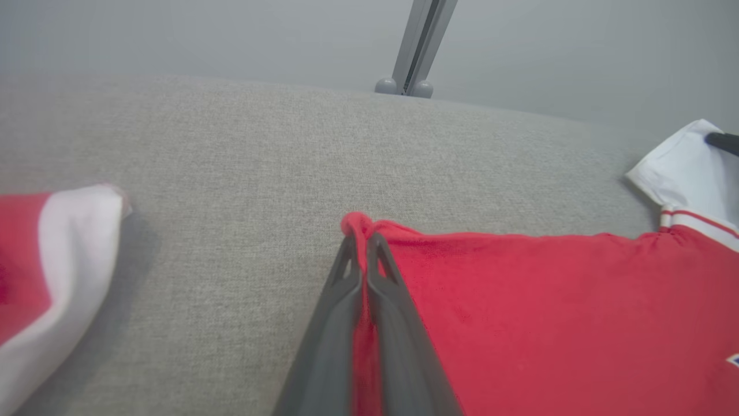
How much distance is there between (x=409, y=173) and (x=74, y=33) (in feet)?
1.829

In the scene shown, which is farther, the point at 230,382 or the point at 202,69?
the point at 202,69

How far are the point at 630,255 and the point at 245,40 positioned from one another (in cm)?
53.7

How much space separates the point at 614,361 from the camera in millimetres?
129

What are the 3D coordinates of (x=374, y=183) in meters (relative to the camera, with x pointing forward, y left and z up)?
(0.174, -0.004, 0.024)

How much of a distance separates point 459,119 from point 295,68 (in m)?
0.348

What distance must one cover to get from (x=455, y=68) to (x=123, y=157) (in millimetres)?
542

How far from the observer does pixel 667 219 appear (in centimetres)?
19.9

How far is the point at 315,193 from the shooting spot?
0.159 m

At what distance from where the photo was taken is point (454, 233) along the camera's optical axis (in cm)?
16.0

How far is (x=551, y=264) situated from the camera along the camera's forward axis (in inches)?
6.18

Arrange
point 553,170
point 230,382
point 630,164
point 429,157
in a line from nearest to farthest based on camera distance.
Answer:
point 230,382, point 429,157, point 553,170, point 630,164

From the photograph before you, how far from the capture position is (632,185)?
0.818 ft

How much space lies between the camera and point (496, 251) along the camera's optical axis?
156mm

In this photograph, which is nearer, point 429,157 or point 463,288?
point 463,288

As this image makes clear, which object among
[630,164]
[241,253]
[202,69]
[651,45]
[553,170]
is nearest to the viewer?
[241,253]

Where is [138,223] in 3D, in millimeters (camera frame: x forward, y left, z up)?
(126, 105, -1)

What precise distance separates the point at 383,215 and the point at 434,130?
11.3cm

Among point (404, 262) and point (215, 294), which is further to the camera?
point (404, 262)

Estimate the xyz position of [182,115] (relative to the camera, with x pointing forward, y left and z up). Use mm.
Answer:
(180, 121, 69)

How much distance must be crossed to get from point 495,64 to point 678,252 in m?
0.470

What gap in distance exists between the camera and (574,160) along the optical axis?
0.254 metres

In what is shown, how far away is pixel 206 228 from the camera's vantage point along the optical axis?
5.18 inches
